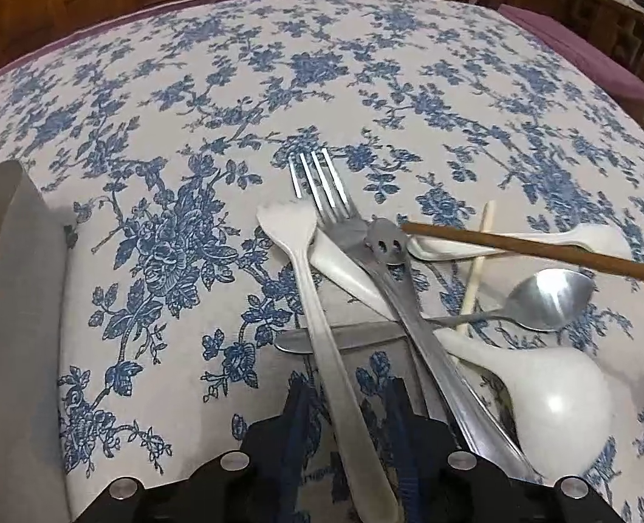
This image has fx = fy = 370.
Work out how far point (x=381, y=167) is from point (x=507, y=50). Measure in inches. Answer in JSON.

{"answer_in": 12.6}

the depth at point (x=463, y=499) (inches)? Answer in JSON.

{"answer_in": 2.4}

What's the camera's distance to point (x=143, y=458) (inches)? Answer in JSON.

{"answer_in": 4.5}

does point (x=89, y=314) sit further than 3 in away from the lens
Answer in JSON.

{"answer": true}

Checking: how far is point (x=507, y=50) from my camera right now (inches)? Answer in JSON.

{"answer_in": 14.2}

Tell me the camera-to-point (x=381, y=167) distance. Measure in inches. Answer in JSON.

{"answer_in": 8.1}

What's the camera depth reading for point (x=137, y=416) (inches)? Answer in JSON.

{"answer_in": 4.9}

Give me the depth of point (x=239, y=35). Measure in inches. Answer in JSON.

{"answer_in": 13.1}

